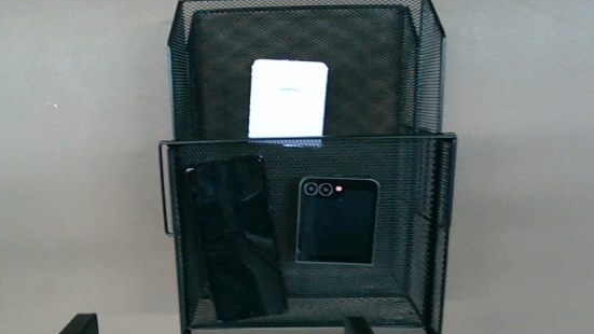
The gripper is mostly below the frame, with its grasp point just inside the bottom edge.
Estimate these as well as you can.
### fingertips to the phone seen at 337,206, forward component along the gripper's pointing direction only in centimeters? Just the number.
21.5

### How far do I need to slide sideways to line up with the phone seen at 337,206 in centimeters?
right 9.0

